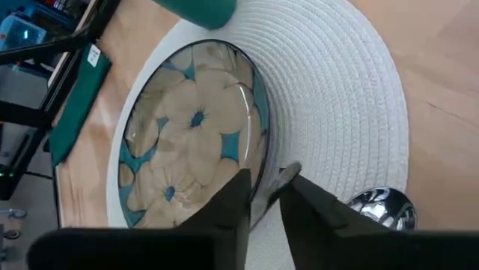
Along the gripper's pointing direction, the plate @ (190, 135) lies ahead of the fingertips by 14 centimeters.
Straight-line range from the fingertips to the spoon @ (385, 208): 7 centimeters.
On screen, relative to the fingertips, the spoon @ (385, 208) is lower.
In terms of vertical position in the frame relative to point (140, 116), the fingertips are further down.
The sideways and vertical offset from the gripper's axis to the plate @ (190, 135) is 6 centimeters left and 3 centimeters down.
